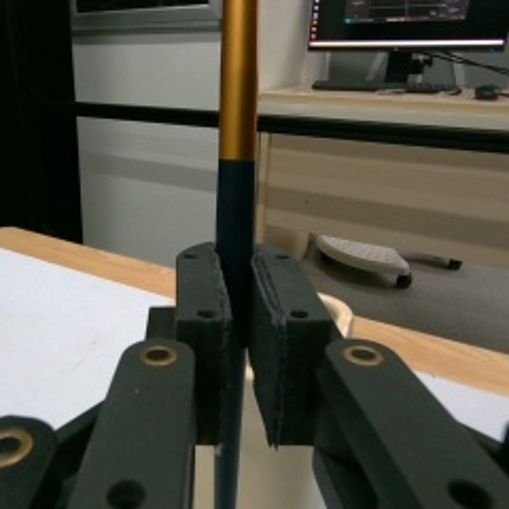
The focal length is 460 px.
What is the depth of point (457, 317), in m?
1.657
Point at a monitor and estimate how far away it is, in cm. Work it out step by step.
Pixel: (399, 26)
Edges: (308, 41), (505, 41)
Apparent size = 505 − 308 = 197 px
Real size ≈ 60.5 cm
Distance from the camera = focal length × real size / apparent size = 460 × 60.5 / 197 = 141.3 cm
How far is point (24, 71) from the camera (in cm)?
141.1
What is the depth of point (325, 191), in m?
1.406
